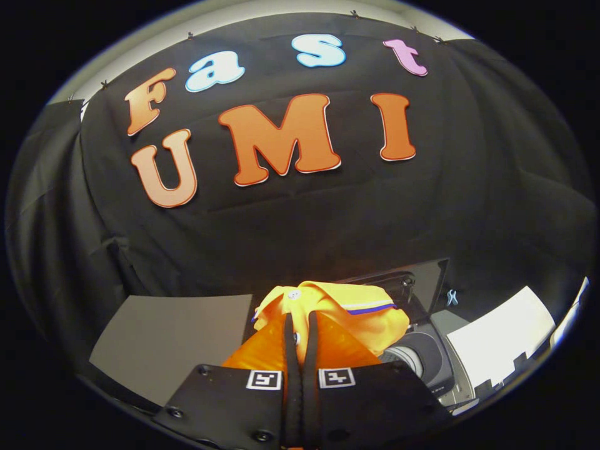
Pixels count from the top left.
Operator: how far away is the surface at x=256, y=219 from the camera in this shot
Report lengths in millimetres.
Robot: 693
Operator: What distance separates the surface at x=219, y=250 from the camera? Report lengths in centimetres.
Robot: 73.4
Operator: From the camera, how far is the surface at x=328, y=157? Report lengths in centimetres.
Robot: 62.0
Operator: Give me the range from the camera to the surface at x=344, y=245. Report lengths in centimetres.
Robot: 77.2
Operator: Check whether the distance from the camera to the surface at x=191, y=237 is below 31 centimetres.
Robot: no
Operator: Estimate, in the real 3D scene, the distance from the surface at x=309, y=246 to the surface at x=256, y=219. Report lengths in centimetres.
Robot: 22.9
